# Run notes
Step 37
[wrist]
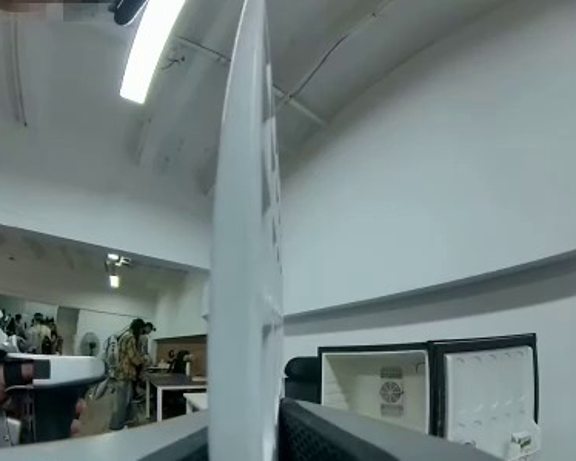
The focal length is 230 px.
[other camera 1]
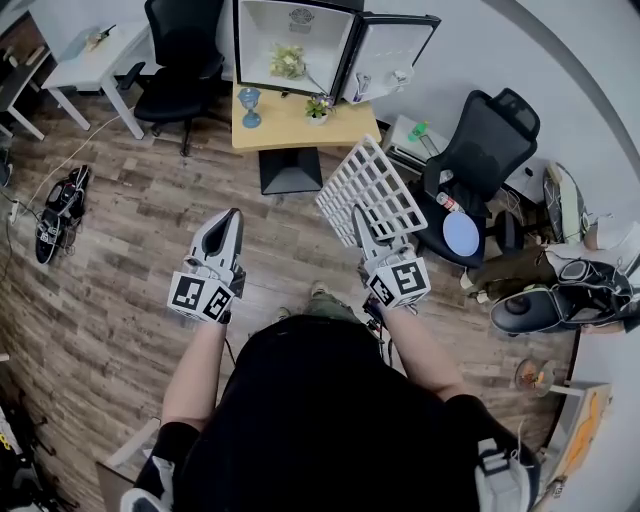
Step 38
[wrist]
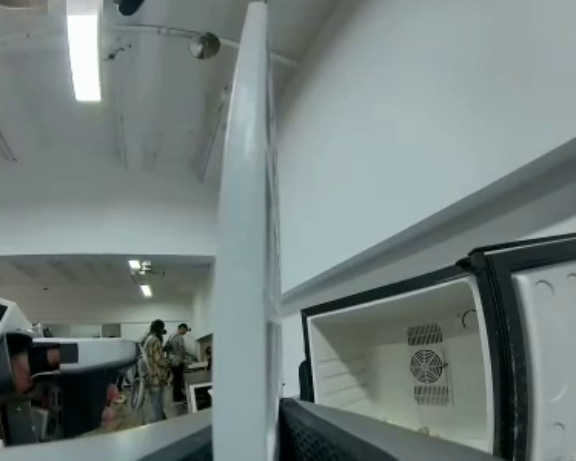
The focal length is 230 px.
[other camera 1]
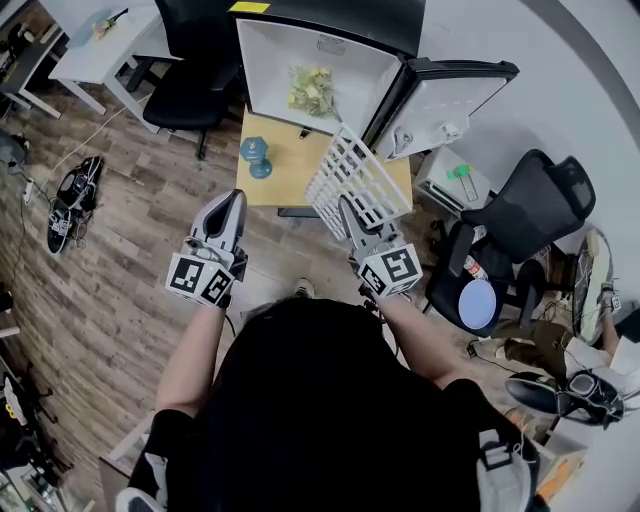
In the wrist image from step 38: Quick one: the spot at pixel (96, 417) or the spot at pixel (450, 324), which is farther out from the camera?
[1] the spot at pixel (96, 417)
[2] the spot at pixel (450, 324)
2
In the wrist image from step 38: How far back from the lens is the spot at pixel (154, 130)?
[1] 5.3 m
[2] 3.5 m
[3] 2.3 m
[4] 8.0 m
3
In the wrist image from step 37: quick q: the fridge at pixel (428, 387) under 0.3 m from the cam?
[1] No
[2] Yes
1
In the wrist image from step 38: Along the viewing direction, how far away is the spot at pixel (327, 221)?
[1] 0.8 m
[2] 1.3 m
2
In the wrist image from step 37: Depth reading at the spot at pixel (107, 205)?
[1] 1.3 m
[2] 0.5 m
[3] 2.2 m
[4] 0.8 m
3
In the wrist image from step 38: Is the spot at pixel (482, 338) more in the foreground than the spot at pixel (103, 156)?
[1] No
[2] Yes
2
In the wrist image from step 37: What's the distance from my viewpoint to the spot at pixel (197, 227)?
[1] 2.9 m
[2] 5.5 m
1
